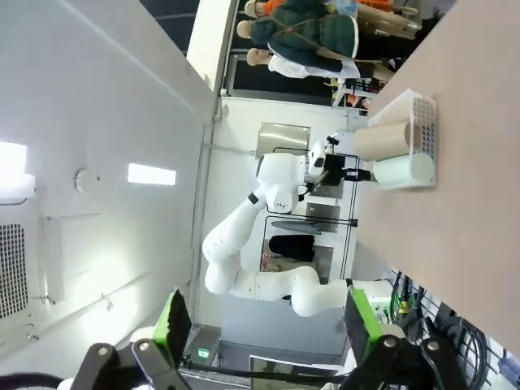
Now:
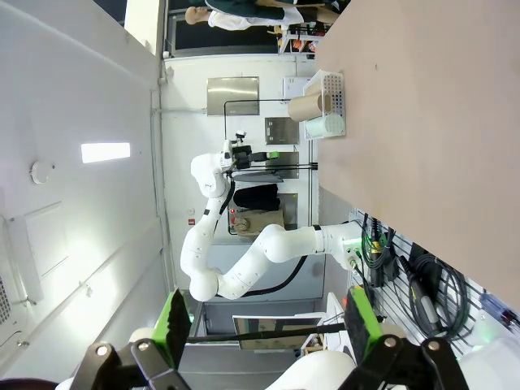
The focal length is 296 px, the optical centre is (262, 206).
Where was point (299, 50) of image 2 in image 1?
[352, 106]
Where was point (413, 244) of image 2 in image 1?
[441, 305]
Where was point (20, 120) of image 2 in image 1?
[74, 127]
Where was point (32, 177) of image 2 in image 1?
[76, 184]
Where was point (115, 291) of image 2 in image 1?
[136, 311]
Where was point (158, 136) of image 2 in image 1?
[204, 171]
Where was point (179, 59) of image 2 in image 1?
[235, 99]
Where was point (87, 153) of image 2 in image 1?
[132, 173]
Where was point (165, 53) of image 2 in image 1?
[222, 90]
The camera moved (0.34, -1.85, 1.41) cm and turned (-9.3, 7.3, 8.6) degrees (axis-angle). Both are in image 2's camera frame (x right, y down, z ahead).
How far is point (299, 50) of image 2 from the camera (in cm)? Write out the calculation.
In image 1: (352, 106)
Lens distortion: too large to triangulate
Estimated depth: about 314.7 cm
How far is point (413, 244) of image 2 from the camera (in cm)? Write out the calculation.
In image 1: (441, 305)
Lens distortion: too large to triangulate
Estimated depth: about 70.3 cm
